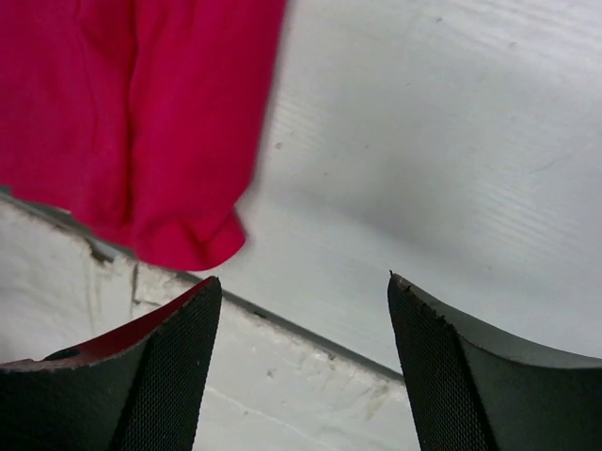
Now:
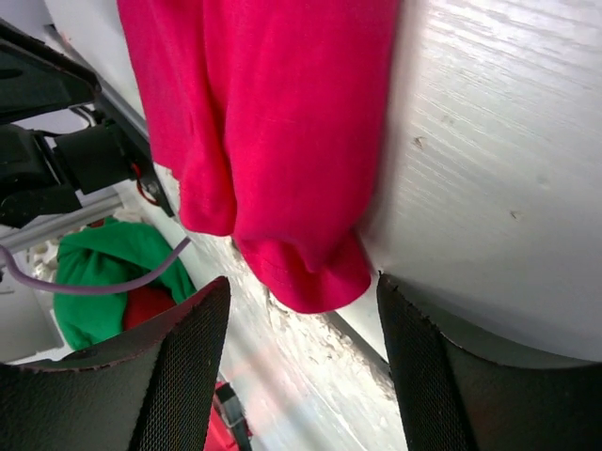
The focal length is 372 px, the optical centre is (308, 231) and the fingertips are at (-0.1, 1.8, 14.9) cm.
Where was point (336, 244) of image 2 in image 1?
[226, 216]
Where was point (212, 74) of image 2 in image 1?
[132, 101]
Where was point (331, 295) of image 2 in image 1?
[214, 256]
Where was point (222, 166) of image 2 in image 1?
[128, 171]
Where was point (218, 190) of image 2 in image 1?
[121, 190]
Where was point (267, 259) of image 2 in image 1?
[165, 239]
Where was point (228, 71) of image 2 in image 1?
[149, 99]
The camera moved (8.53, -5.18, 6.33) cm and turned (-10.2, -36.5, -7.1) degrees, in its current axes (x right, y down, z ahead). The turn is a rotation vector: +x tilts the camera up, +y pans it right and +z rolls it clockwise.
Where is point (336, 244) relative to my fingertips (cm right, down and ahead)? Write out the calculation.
In image 1: (226, 216)
Lens distortion: small
With the camera's turn undone = (226, 216) rotated by (10.2, 36.5, 7.1) degrees = (483, 148)
Shift in x = 483 - 336 = 147 px
Pixels from centre = 483 - 308 = 175 px
Depth = (focal length * move right - pixels from centre * move ahead) / shift = (372 * 8.53 - 175 * 6.33) / 147 = (3173.16 - 1107.75) / 147 = 2065.41 / 147 = 14.1 cm
Right of the camera = (x - centre x) * depth / focal length = (336 - 308) * 14.1 / 372 = 1.1 cm
Down from the camera = (y - centre y) * depth / focal length = (244 - 231) * 14.1 / 372 = 0.5 cm
From the fingertips = (right, down, depth) - fingertips = (1.1, 0.5, 14.1) - (-0.1, 1.8, 14.9) = (1.2, -1.3, -0.8) cm
If I closed now, would that point be between the fingertips? maybe
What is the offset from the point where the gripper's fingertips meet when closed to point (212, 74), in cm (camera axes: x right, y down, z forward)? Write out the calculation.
In image 1: (132, 101)
Lens distortion: small
With the camera's turn undone = (132, 101) rotated by (10.2, 36.5, 7.1) degrees = (400, 25)
Shift in x = 400 - 212 = 188 px
Pixels from centre = 400 - 308 = 92 px
Depth = (focal length * move right - pixels from centre * move ahead) / shift = (372 * 8.53 - 92 * 6.33) / 188 = (3173.16 - 582.36) / 188 = 2590.8 / 188 = 13.8 cm
Right of the camera = (x - centre x) * depth / focal length = (212 - 308) * 13.8 / 372 = -3.6 cm
Down from the camera = (y - centre y) * depth / focal length = (74 - 231) * 13.8 / 372 = -5.8 cm
From the fingertips = (right, down, depth) - fingertips = (-3.6, -5.8, 13.8) - (-0.1, 1.8, 14.9) = (-3.5, -7.6, -1.1) cm
If I closed now, would that point be between the fingertips? no
